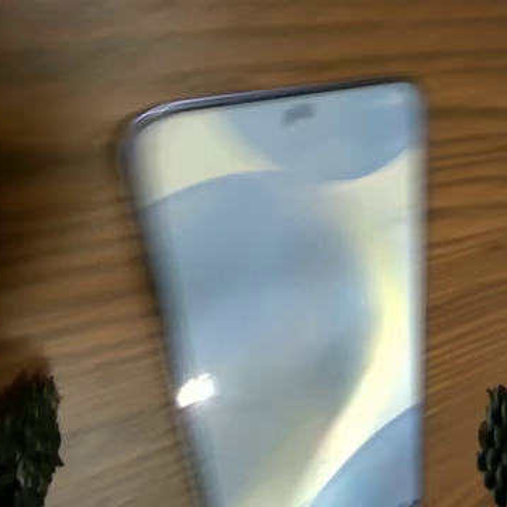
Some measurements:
The separation between the fingertips and the phone at x=276, y=175 measures five centimetres.
